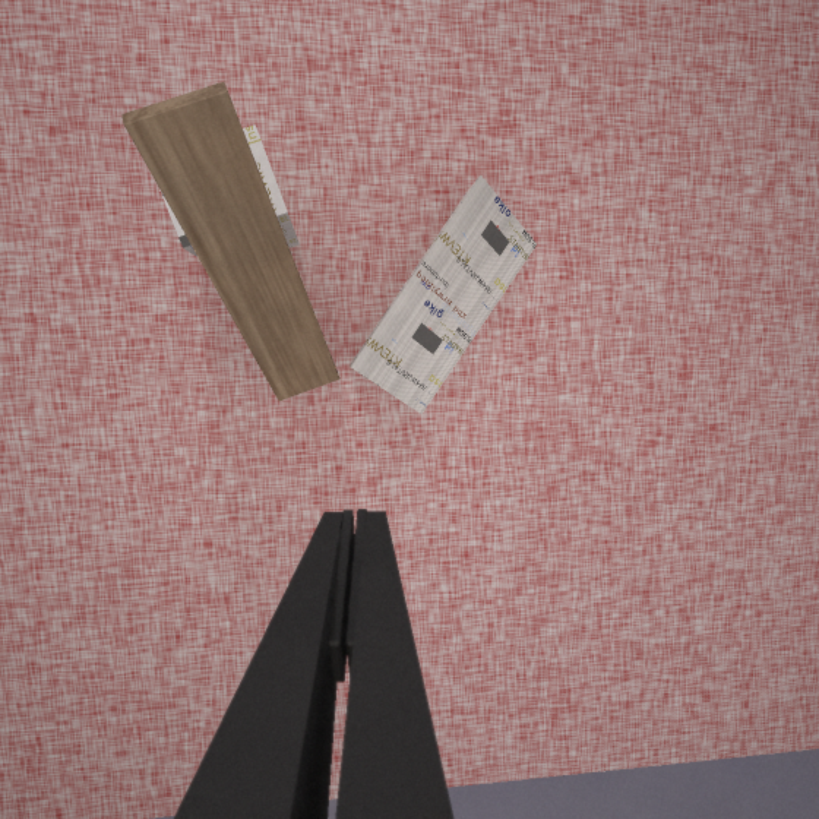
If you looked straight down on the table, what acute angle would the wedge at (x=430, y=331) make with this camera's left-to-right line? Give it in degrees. 56 degrees.
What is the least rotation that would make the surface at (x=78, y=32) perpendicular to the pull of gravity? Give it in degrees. 0 degrees.
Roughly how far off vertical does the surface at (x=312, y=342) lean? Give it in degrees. 41 degrees.
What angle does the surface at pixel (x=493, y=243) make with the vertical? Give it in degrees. 55 degrees.
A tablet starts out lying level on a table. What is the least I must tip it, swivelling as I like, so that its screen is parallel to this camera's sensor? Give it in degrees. 8 degrees.
